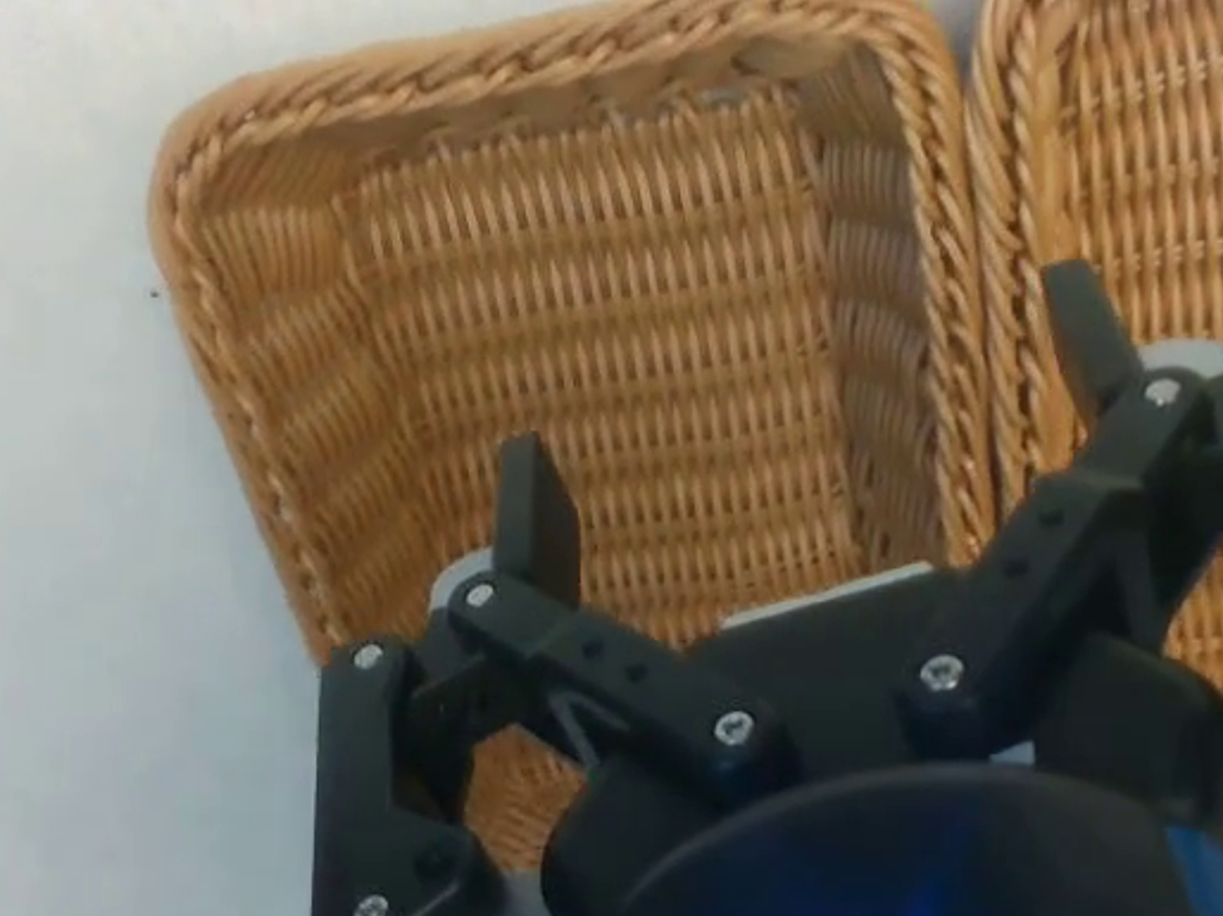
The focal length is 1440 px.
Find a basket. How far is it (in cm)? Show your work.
Location: (655, 231)
Edges: (215, 406), (971, 259)
Apparent size = sqrt((971 - 215)**2 + (406 - 259)**2) = 770 px
Actual size ~ 19.4 cm
Depth = focal length * actual size / apparent size = 1440 * 19.4 / 770 = 36.3 cm
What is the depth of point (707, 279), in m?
0.409
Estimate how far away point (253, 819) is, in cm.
53.8
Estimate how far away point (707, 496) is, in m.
0.447
